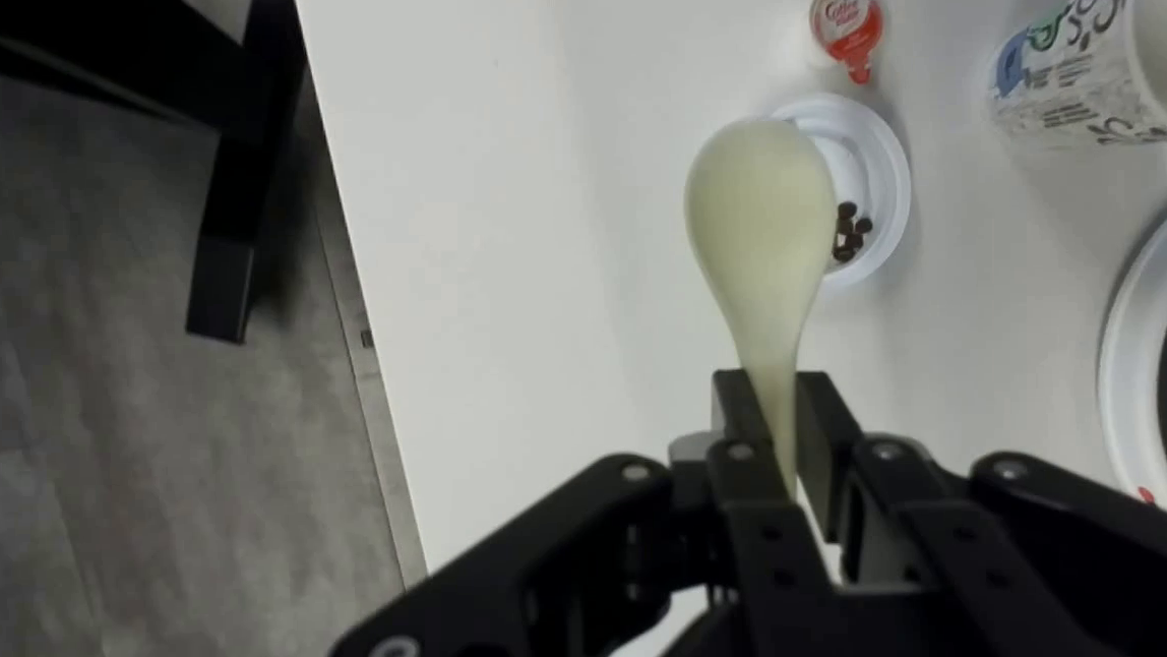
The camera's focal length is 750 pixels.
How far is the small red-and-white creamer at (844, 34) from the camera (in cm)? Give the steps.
Actual size ≈ 3.2 cm
Endpoints: (825, 52), (878, 5)
Apparent size = √((878 − 825)² + (52 − 5)²) = 71 px
Depth = focal length × actual size ÷ apparent size = 750 × 3.2 ÷ 71 = 33.8 cm
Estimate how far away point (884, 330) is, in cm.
38.4
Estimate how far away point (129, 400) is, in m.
1.124
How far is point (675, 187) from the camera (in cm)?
36.1
